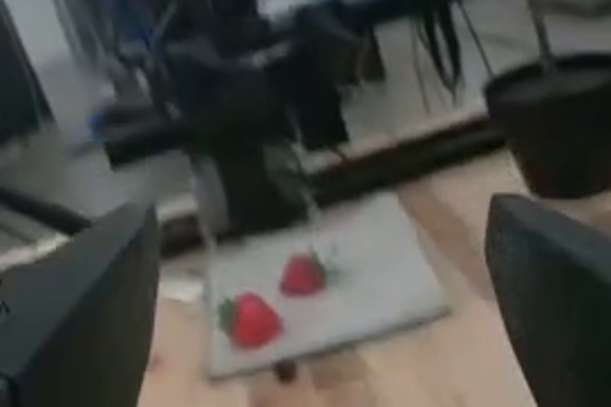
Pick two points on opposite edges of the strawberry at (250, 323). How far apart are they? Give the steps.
Real size: about 3.8 cm
Edge pixels: (233, 300), (265, 342)
Size in the image = sqrt((265 - 233)^2 + (342 - 300)^2) = 53 px
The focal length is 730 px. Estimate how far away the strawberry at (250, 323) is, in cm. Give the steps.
Distance = focal length * real size / size in the image = 730 * 3.8 / 53 = 52.3 cm
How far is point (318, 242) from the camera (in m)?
0.641
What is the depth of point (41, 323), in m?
0.070
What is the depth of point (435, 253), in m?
0.593
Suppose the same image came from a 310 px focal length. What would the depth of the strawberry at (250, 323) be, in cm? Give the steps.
Distance = focal length * real size / size in the image = 310 * 3.8 / 53 = 22.2 cm
